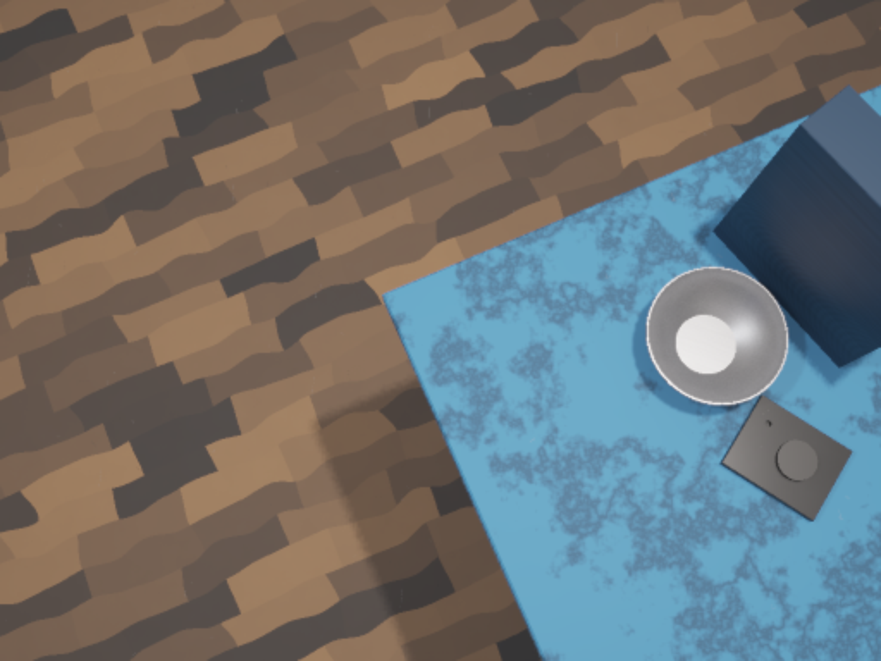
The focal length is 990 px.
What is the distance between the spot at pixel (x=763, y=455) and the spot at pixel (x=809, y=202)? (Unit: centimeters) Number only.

24.5

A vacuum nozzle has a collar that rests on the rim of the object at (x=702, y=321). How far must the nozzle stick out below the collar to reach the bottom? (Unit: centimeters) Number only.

3.9

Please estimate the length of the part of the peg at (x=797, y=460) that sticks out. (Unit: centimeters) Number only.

0.6

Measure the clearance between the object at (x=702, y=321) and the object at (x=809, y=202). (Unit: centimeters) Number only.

1.8

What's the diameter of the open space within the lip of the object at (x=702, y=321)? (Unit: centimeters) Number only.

12.6

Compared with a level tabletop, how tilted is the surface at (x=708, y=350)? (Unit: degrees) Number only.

0

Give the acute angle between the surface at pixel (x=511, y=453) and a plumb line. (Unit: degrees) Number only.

90

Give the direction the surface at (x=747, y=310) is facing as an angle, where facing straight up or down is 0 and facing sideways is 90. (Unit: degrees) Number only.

40

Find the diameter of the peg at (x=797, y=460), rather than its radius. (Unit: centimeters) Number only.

3.7

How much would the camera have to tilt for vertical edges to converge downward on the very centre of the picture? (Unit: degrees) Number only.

14

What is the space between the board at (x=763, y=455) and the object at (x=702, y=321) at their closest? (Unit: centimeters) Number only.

1.8

